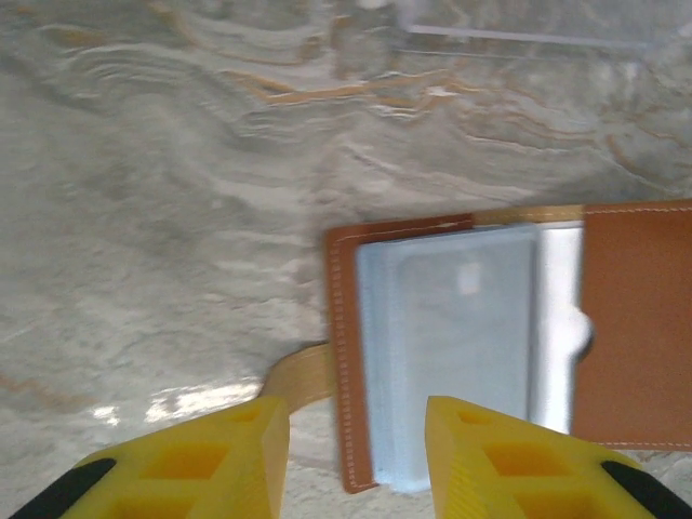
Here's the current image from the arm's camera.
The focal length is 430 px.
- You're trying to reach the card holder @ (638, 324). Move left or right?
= right
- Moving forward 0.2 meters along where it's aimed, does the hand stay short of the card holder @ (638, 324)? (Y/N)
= N.
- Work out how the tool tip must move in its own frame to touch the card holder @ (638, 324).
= 0.112 meters to the right / 0.023 meters down / 0.072 meters forward.
